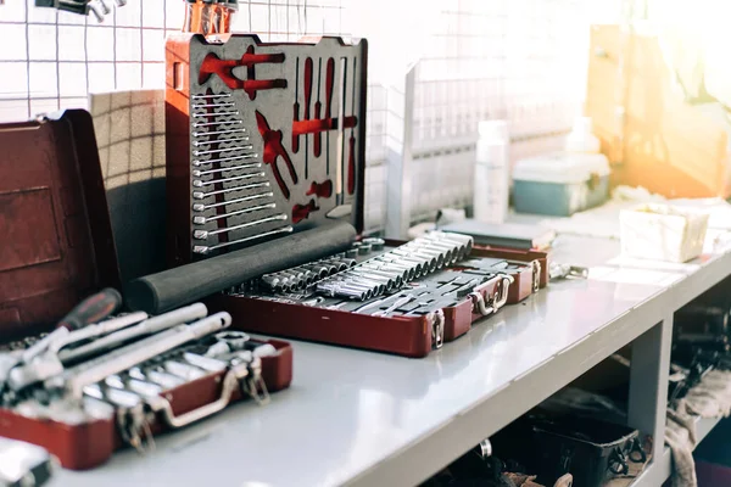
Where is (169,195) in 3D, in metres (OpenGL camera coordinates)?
(-0.31, 0.08, -1.49)

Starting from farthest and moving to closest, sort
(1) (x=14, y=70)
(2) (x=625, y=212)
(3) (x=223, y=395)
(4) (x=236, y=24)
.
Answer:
1. (2) (x=625, y=212)
2. (4) (x=236, y=24)
3. (1) (x=14, y=70)
4. (3) (x=223, y=395)

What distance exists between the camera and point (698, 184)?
2877 mm

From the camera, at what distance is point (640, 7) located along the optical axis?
9.99 ft

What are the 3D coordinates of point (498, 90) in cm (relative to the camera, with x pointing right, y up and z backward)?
(41, 47, -288)

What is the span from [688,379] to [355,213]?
3.36 feet

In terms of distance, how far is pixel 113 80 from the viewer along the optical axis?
152 cm

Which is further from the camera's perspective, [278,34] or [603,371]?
[603,371]

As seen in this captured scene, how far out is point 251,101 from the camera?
62.4 inches

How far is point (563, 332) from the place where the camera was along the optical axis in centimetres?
150

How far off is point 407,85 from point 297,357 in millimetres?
1095

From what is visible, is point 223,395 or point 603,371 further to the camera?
point 603,371

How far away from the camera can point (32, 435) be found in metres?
0.94

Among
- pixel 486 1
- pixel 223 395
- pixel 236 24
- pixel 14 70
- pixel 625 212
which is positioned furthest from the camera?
pixel 486 1

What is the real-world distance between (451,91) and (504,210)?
372 millimetres

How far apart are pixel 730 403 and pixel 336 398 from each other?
1495 mm

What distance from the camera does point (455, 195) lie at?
106 inches

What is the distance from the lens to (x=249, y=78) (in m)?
1.58

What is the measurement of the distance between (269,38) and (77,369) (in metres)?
0.98

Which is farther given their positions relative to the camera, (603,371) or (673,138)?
(673,138)

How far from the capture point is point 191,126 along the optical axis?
1463 millimetres

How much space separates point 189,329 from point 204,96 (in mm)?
472

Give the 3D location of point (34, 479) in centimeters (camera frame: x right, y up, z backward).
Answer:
(-30, -21, -85)
